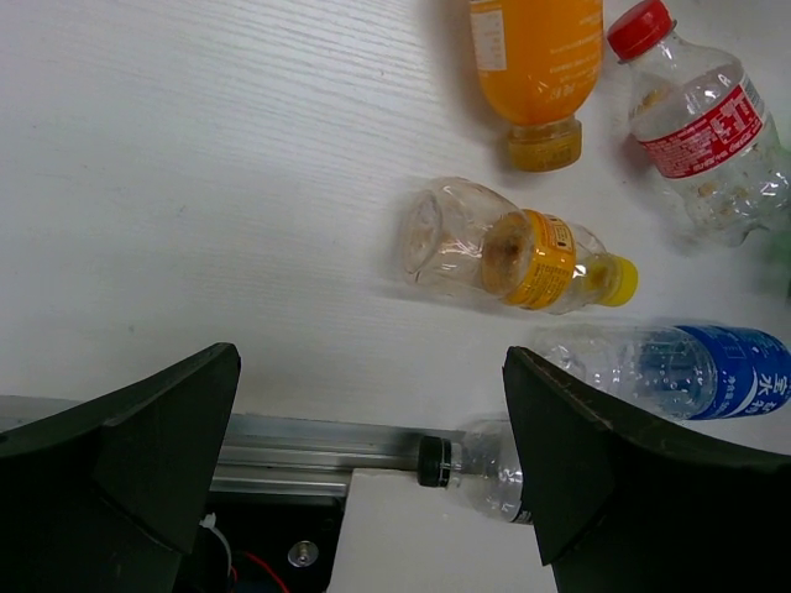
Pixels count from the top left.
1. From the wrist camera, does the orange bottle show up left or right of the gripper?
Right
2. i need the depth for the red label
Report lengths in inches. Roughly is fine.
10 inches
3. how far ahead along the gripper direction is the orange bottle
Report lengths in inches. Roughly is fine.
6 inches
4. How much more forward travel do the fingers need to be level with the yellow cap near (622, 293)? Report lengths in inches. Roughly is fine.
4 inches
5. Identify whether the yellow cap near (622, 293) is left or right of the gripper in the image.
Right
